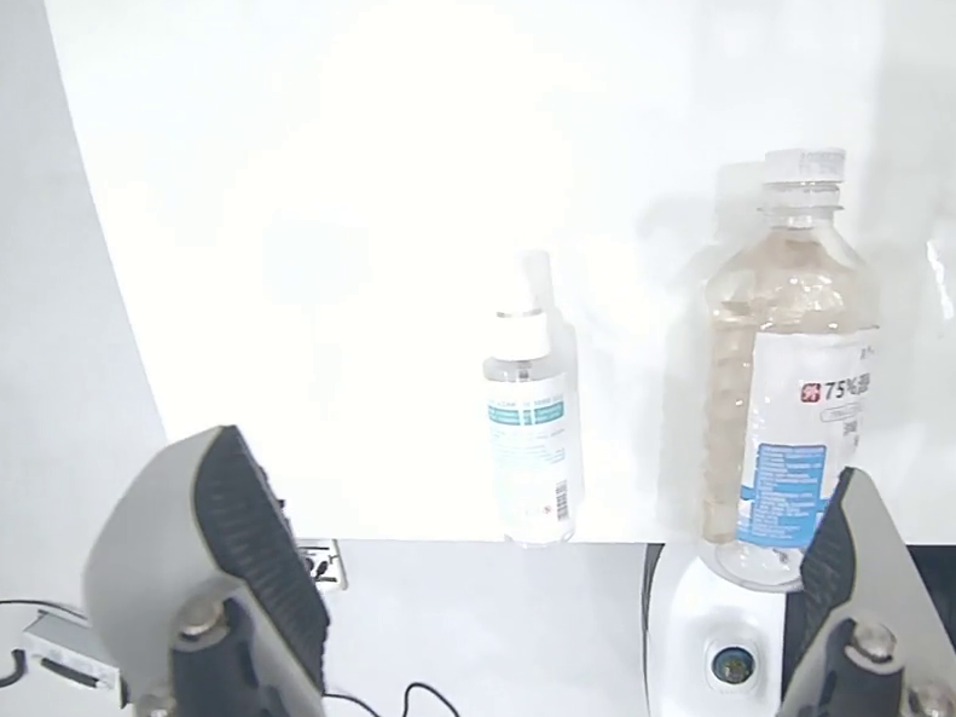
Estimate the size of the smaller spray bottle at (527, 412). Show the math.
Physical size ~ 13.8 cm
Opposite edges: (513, 259), (541, 545)
Apparent size = sqrt((541 - 513)**2 + (545 - 259)**2) = 287 px
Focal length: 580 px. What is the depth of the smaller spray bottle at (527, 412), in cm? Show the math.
Distance = focal length * physical size / apparent size = 580 * 13.8 / 287 = 27.9 cm
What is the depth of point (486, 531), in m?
0.330
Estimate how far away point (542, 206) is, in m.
0.261
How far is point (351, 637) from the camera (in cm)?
116.1
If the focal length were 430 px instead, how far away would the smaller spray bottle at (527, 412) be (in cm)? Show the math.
Distance = focal length * physical size / apparent size = 430 * 13.8 / 287 = 20.7 cm
